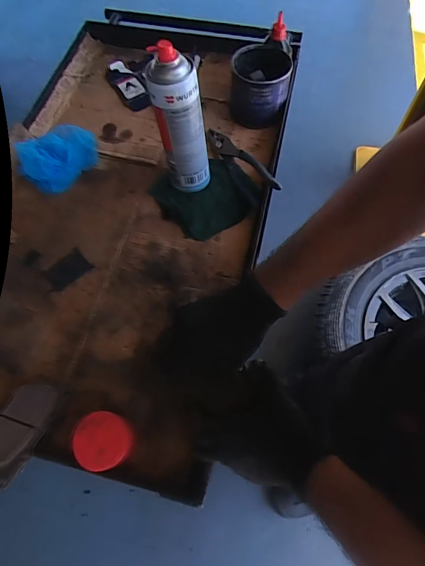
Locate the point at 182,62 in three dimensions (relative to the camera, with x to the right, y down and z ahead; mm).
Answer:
(-37, -275, 464)

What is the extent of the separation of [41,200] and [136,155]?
183 millimetres

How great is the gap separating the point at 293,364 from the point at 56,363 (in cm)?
74.4

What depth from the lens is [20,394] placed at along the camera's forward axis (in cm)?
46.9

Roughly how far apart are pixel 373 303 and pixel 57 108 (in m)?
0.992

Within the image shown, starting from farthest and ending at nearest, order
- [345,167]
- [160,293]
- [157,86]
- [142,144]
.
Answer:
[345,167] > [142,144] > [160,293] > [157,86]

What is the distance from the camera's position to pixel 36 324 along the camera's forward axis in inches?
21.39

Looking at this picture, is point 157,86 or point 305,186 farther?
point 305,186

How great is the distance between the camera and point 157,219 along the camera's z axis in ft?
2.001

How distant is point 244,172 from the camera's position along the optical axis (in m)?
0.651

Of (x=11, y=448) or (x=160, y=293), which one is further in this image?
(x=160, y=293)

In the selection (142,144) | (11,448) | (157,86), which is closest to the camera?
(11,448)

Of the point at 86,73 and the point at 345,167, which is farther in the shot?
the point at 345,167

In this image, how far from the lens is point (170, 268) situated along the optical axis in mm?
574

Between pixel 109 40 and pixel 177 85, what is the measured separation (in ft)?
1.572

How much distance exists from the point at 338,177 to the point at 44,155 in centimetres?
162.8

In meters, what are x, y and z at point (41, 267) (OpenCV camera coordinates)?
(-0.266, -0.024, 0.582)

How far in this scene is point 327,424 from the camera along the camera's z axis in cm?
50.1

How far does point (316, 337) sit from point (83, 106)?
2.808 ft

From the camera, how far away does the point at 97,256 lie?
0.585m

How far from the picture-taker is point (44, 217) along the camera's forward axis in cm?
62.6

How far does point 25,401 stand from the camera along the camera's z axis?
0.463 m

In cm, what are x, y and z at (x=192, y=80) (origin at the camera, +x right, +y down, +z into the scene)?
(-2.5, -25.7, 47.4)
